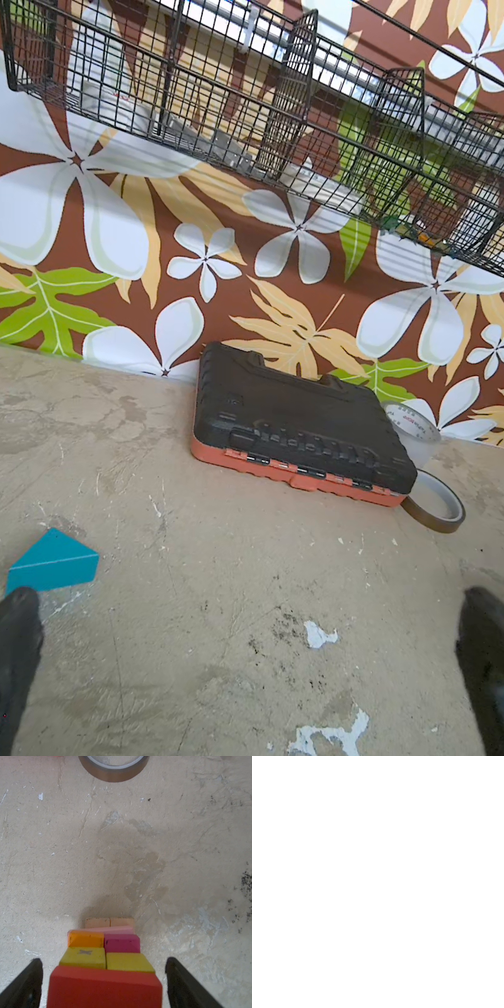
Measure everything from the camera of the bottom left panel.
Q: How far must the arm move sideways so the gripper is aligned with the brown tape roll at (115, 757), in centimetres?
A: 1.7 cm right
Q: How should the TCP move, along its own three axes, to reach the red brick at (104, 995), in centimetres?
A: 0.1 cm right, then 0.2 cm down, then 1.3 cm back
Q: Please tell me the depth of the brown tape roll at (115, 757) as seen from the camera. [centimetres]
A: 19.9 cm
